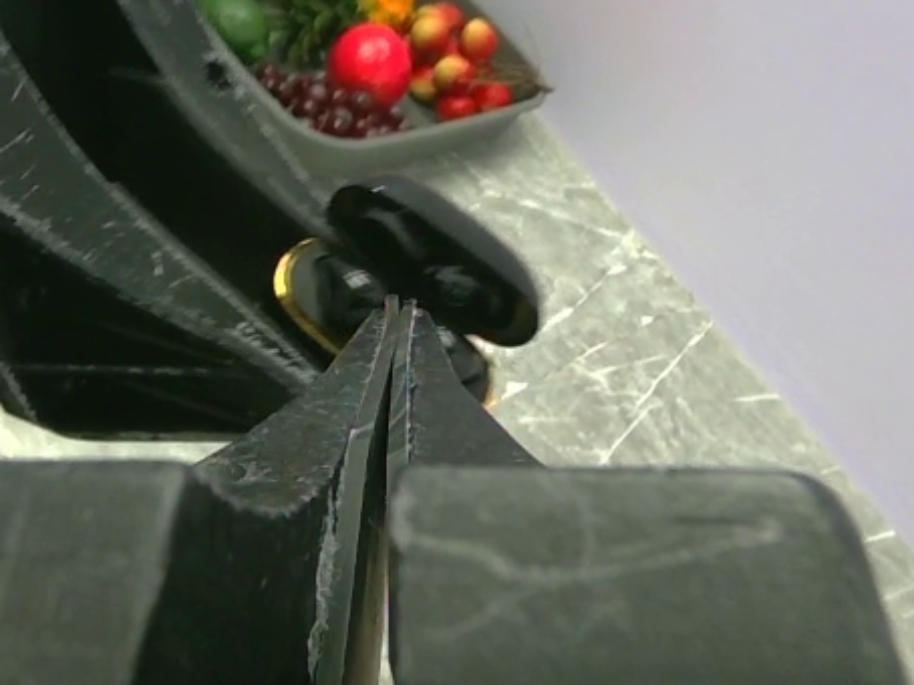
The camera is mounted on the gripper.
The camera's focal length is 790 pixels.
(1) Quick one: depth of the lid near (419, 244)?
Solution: Close to 169 millimeters.
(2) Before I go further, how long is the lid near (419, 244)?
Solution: 52 millimeters end to end.
